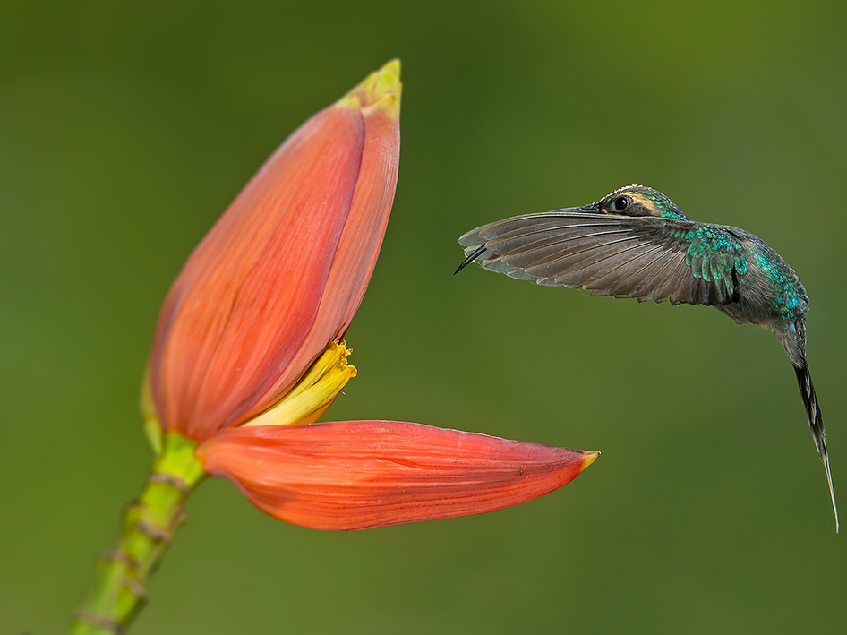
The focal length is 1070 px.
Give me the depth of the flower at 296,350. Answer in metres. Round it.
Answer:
about 0.24 metres
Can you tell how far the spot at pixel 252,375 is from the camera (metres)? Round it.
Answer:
about 0.23 metres
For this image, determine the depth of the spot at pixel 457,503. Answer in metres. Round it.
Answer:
about 0.24 metres
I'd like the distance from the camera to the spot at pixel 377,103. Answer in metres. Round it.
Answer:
about 0.26 metres
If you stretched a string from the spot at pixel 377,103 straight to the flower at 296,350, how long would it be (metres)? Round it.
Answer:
about 0.06 metres
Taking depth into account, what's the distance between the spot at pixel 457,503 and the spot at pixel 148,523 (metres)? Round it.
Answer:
about 0.07 metres
